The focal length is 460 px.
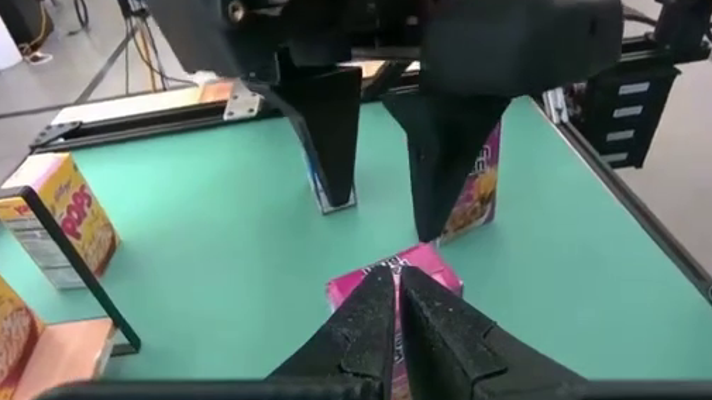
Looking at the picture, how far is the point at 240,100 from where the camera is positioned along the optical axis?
2.313 ft

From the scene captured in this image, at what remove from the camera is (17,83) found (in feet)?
10.737

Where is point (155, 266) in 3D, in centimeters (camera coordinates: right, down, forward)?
(-21.0, 7.0, 47.6)

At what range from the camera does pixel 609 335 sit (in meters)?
0.357

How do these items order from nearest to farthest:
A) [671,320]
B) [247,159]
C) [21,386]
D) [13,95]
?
[21,386], [671,320], [247,159], [13,95]

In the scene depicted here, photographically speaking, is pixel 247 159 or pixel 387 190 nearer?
pixel 387 190

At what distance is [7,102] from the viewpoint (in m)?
3.034

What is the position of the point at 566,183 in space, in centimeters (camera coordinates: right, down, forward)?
(23.2, -1.8, 50.2)

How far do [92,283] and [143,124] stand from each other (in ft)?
1.381

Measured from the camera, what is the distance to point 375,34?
176 mm

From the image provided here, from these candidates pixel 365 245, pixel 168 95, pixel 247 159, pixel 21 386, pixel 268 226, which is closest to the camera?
pixel 21 386

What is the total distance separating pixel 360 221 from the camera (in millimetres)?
493

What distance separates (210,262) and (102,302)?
128mm

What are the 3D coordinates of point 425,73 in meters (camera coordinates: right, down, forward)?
(0.021, -0.039, 0.142)

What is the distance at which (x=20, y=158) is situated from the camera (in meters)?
2.470

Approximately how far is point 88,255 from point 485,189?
39.9 centimetres

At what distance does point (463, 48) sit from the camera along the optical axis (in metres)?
0.128

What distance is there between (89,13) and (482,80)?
5286mm

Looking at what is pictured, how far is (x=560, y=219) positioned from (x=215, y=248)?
0.360 meters

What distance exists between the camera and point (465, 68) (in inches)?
5.10

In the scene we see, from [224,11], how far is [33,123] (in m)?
3.300

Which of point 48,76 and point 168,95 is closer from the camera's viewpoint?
point 168,95

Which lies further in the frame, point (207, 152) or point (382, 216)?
point (207, 152)
